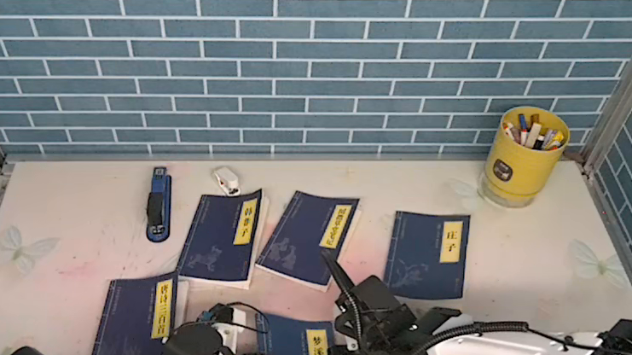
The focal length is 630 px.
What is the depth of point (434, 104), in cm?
117.3
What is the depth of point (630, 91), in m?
1.138
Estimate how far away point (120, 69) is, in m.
1.110
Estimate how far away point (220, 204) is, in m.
1.147
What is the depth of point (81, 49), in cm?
107.2
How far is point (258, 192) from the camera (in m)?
1.120
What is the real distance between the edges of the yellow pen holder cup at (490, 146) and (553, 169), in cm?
12.2
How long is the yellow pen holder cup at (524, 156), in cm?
19.1
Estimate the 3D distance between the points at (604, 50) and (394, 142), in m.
0.395
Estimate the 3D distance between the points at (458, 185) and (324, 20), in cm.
41.0
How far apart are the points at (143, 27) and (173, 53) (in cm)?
6.7
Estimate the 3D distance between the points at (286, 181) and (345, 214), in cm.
15.2
